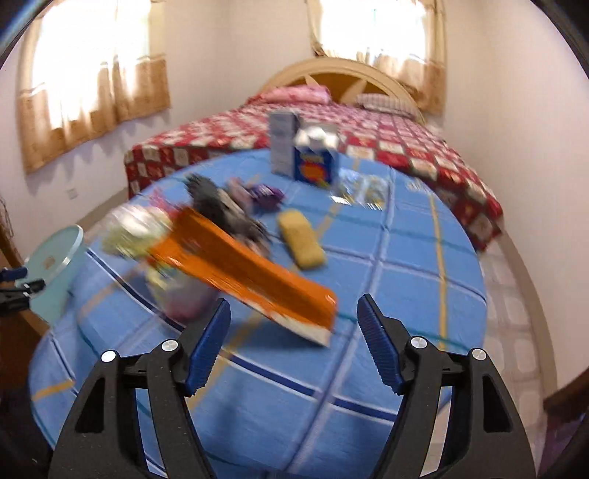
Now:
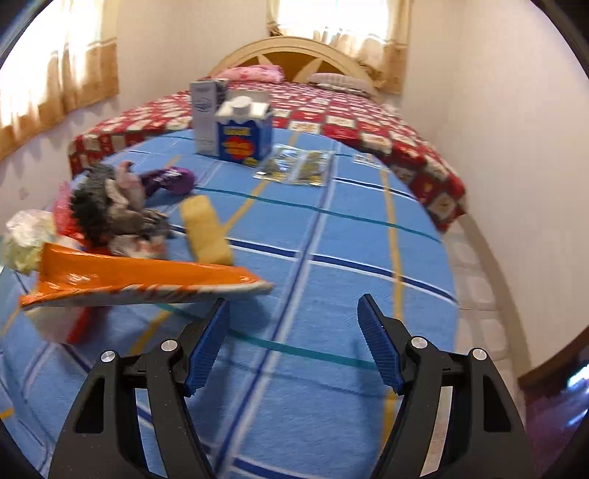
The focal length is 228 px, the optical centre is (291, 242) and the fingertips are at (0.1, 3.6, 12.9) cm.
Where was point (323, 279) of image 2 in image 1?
[391, 277]
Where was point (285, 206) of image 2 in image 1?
[357, 223]
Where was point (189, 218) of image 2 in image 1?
[289, 228]
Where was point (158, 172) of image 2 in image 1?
[252, 188]
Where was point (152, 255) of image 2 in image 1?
[261, 254]
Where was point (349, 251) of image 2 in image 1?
[409, 257]
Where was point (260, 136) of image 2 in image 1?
[331, 163]
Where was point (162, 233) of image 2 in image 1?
[266, 238]
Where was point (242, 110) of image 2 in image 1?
[318, 141]
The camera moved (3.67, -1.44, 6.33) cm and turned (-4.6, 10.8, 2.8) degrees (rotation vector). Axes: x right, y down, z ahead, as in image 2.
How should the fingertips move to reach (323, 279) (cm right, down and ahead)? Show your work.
Match in image 1: (391, 277)
Lens distortion: too large to triangulate
Depth ≈ 17.0 cm
Right of the camera = (x - centre x) * depth / focal length = (323 - 291) * 17.0 / 228 = 2.4 cm
Down from the camera = (y - centre y) * depth / focal length = (279 - 242) * 17.0 / 228 = 2.8 cm
From the fingertips = (right, down, depth) - fingertips = (2.4, 2.8, 17.0) - (0.1, 3.6, 12.9) = (2.3, -0.8, 4.1) cm
If I closed now, would that point be between the fingertips? no
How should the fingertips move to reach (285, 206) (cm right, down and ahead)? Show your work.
Match in image 1: (357, 223)
Lens distortion: too large to triangulate
Depth ≈ 24.0 cm
Right of the camera = (x - centre x) * depth / focal length = (285 - 291) * 24.0 / 228 = -0.6 cm
Down from the camera = (y - centre y) * depth / focal length = (206 - 242) * 24.0 / 228 = -3.8 cm
From the fingertips = (right, down, depth) - fingertips = (-0.6, -3.8, 24.0) - (0.1, 3.6, 12.9) = (-0.7, -7.4, 11.1) cm
If I closed now, would that point be between the fingertips? no
